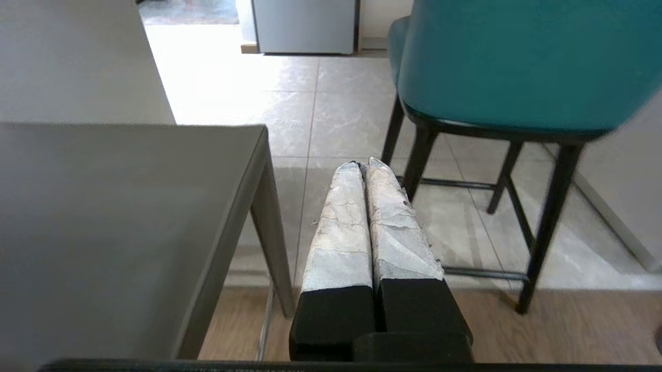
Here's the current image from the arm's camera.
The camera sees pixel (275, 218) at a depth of 0.577 m.
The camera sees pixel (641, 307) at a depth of 0.865 m.
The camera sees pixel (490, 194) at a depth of 1.196 m.
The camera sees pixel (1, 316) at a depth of 0.253 m.
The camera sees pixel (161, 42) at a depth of 2.344 m.
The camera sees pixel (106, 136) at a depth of 0.438 m.
